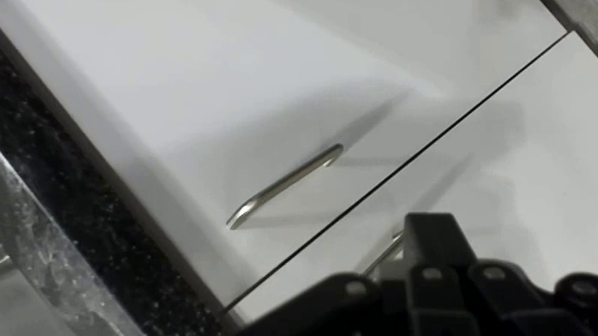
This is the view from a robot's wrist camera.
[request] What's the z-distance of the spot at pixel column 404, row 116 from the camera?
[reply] 51 cm
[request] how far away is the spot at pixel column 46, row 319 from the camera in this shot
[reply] 72 cm
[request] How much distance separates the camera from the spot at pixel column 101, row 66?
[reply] 37 cm
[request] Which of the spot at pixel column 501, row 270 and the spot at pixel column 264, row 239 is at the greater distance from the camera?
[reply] The spot at pixel column 264, row 239
